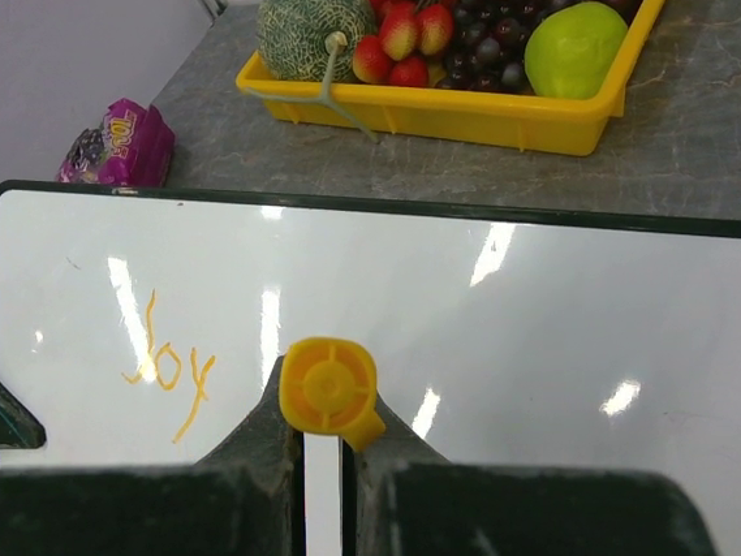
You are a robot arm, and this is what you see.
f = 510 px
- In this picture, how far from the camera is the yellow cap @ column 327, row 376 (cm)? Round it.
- Depth: 8 cm.
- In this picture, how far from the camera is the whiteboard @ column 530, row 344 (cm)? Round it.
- Depth: 19 cm.
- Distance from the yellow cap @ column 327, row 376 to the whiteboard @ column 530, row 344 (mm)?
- Around 128 mm, point to point.
